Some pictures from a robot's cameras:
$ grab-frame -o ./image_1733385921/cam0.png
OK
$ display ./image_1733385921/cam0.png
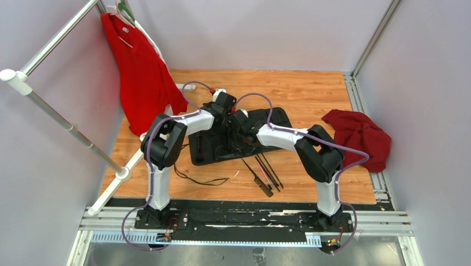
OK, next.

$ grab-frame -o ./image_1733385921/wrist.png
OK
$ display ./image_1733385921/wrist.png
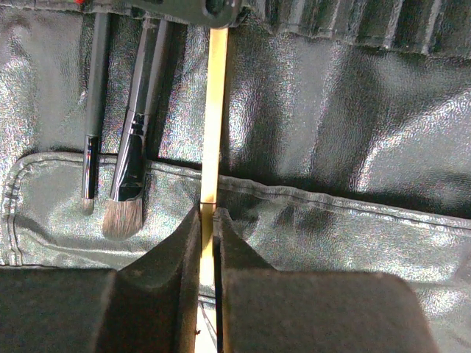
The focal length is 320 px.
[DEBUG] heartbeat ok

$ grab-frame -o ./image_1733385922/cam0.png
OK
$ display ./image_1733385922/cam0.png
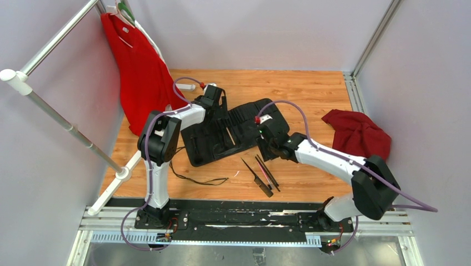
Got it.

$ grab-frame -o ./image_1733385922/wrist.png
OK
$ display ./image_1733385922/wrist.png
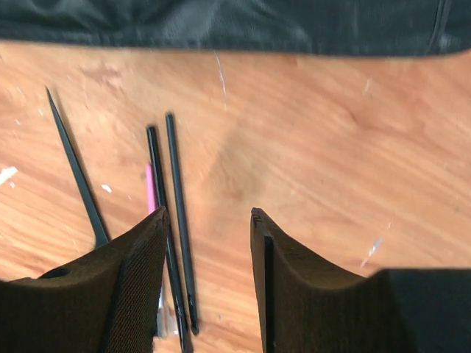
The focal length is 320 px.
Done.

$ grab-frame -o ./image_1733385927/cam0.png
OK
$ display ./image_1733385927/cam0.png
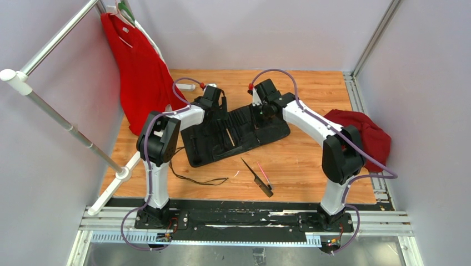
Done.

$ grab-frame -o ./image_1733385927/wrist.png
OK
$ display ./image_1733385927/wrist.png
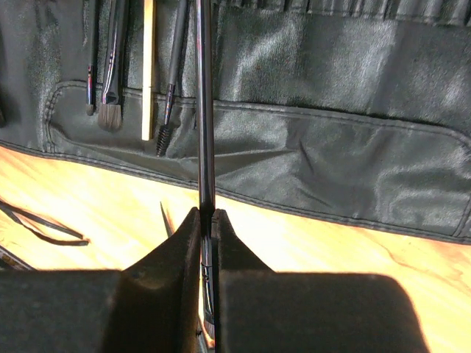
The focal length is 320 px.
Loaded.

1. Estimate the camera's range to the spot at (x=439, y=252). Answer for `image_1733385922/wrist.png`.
0.235 metres
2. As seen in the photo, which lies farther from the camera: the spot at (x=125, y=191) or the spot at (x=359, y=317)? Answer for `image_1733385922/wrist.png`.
the spot at (x=125, y=191)
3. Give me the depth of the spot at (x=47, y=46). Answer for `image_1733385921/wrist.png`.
0.129 metres
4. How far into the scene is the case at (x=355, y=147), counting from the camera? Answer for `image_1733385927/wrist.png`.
0.213 metres
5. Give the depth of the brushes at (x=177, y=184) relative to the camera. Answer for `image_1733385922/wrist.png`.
0.204 metres
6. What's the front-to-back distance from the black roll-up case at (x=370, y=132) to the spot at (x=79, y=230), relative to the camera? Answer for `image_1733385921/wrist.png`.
0.034 metres
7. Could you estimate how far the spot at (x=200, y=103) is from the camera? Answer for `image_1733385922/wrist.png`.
0.192 metres
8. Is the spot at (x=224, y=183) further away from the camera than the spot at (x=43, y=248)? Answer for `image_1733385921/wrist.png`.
no
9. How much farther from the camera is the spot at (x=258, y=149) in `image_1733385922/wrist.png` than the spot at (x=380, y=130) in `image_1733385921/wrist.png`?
0.076 metres
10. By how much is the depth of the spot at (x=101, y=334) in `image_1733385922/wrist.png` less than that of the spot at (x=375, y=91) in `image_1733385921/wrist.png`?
0.055 metres
